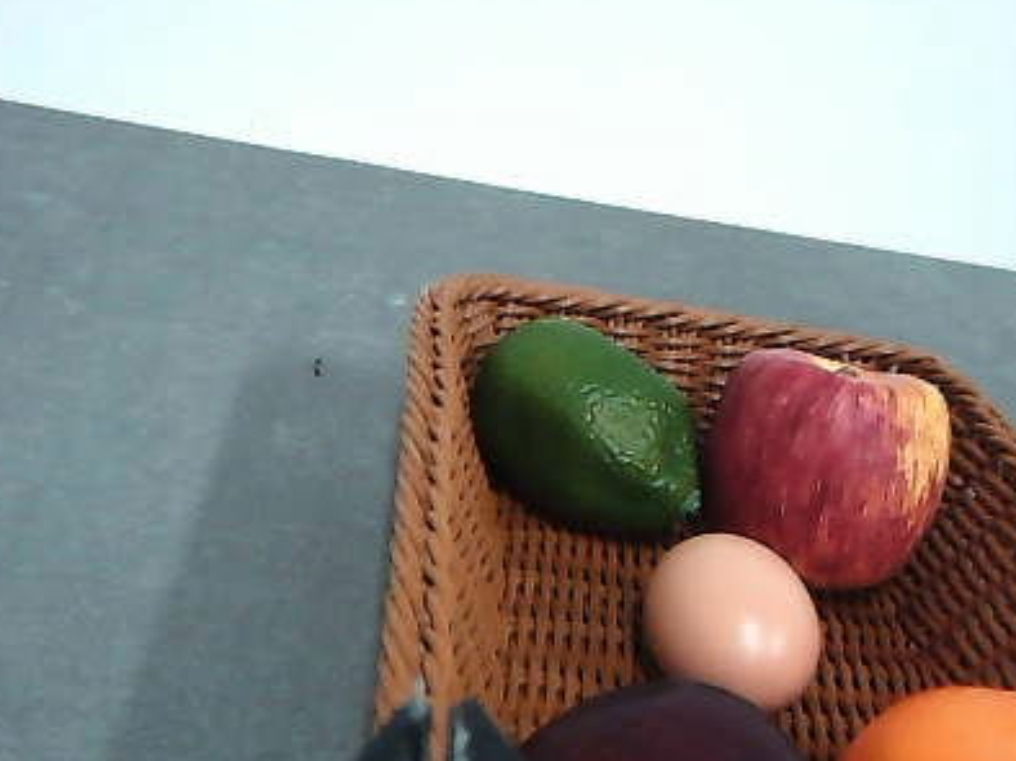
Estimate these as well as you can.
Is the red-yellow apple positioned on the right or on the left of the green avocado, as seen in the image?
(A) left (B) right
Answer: B
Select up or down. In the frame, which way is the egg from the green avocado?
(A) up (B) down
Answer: B
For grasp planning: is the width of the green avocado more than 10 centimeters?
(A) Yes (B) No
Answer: B
